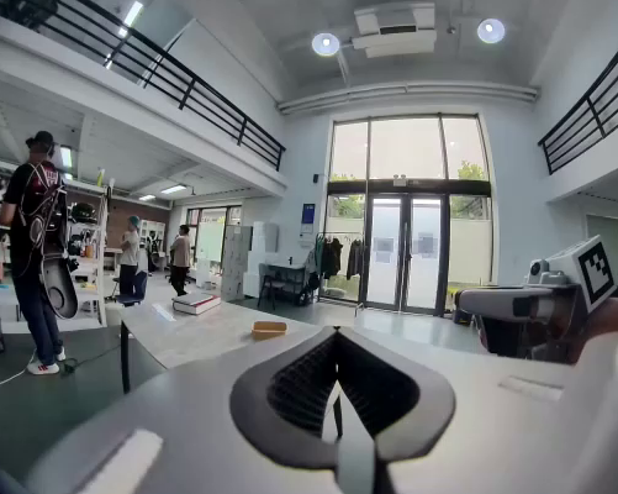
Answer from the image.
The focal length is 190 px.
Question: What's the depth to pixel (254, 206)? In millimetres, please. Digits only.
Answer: 4809

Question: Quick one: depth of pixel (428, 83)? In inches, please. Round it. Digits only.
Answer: 101

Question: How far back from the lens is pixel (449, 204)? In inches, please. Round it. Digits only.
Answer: 118

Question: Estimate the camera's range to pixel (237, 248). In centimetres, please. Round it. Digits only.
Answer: 445

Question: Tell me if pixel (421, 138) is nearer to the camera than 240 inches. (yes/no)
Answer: Yes

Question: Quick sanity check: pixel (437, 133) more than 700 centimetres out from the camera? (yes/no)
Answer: No

